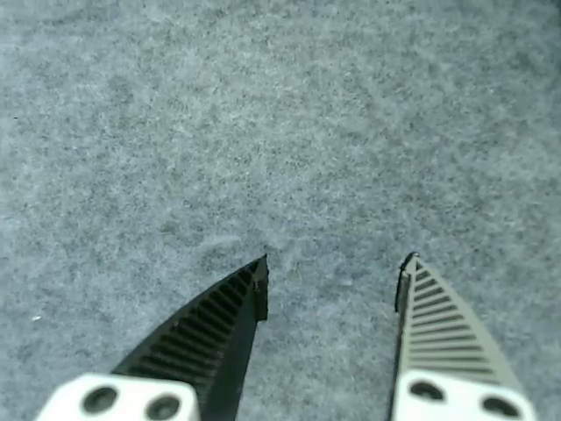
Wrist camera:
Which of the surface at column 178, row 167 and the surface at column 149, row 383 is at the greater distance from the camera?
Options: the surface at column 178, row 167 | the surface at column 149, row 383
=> the surface at column 178, row 167
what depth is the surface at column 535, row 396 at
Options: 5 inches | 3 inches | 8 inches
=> 5 inches
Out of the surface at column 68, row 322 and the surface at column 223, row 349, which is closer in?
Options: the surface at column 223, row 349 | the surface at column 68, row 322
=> the surface at column 223, row 349
